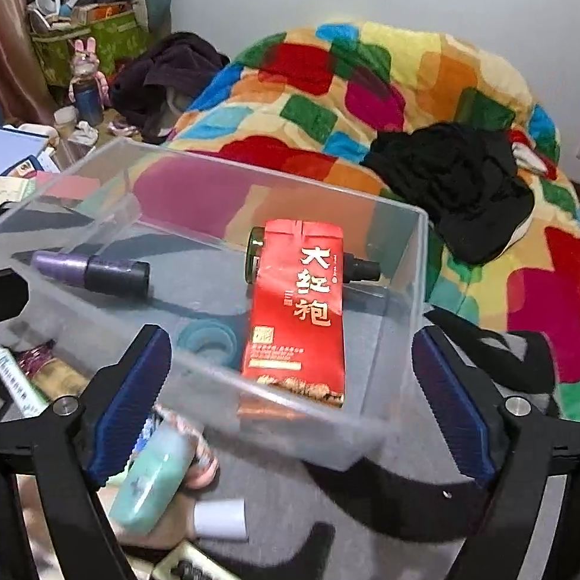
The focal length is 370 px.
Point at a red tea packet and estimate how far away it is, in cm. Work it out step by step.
Position in the image: (299, 312)
Edge pixels: (251, 303), (342, 316)
Size in the image = √((342 - 251)² + (316 - 303)²) = 92 px
Physical size ≈ 5.4 cm
Depth = focal length · physical size / size in the image = 370 · 5.4 / 92 = 21.7 cm
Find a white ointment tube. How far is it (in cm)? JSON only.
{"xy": [18, 381], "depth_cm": 16.6}
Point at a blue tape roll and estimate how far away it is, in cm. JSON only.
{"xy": [207, 339], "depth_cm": 22.4}
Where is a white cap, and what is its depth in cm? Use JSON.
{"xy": [222, 520], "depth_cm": 12.6}
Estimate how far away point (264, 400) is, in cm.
13.0
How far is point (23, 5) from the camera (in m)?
1.222
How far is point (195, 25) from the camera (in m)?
1.602
